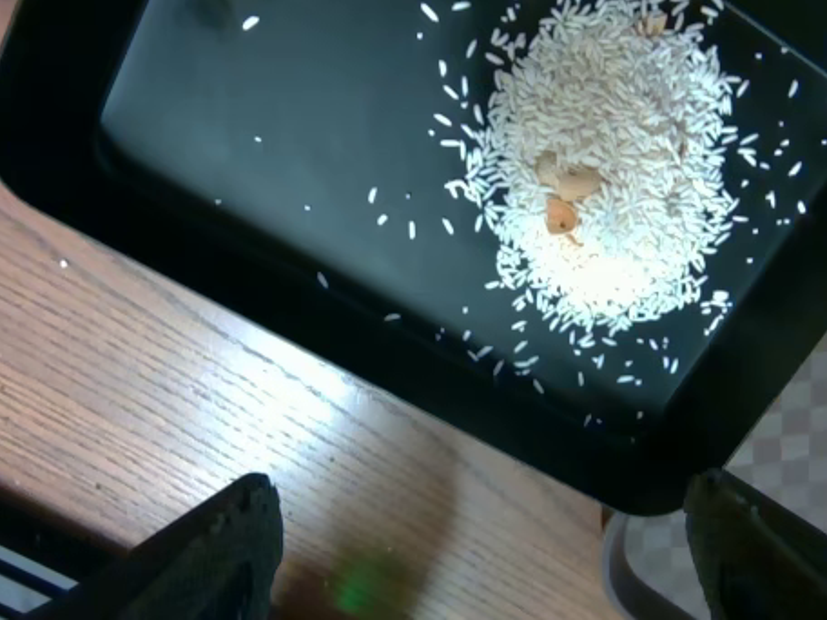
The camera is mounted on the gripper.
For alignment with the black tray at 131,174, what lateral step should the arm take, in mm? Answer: That's 129 millimetres to the left.
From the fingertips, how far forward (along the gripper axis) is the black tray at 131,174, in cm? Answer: Estimated 14.4 centimetres.
